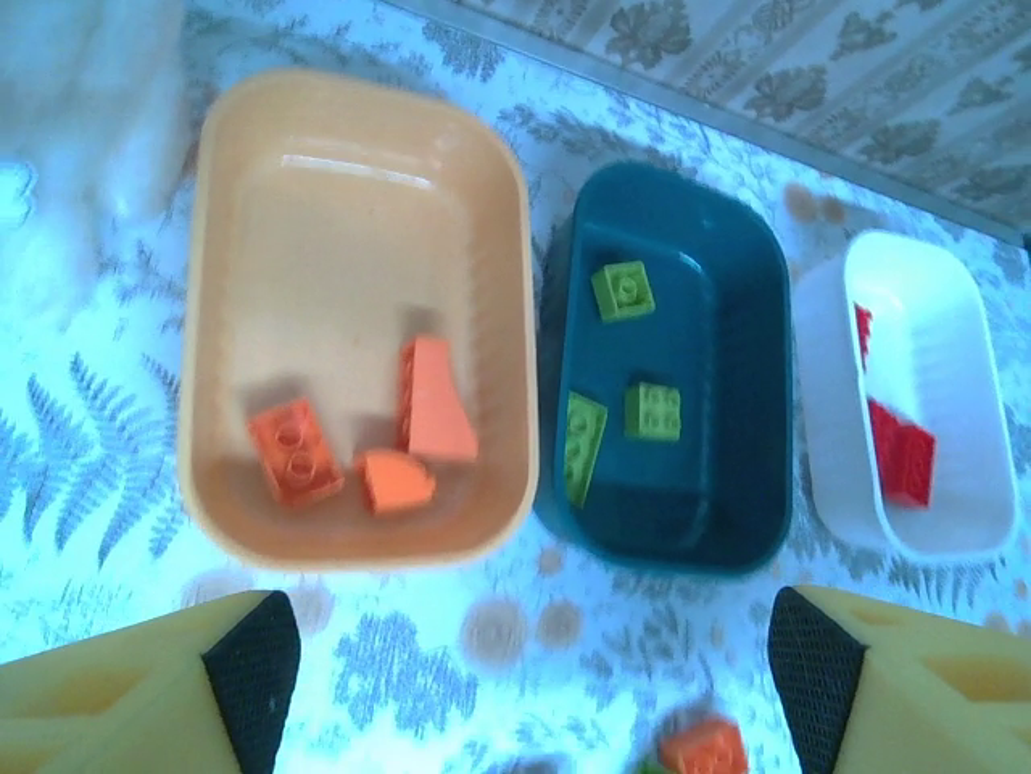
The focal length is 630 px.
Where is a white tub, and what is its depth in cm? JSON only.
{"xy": [951, 341], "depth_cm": 52.5}
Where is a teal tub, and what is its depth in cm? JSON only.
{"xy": [749, 403], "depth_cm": 42.2}
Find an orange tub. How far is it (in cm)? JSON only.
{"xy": [345, 242], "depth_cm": 36.5}
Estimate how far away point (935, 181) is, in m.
0.636
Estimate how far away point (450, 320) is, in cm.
38.1
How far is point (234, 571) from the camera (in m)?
0.312
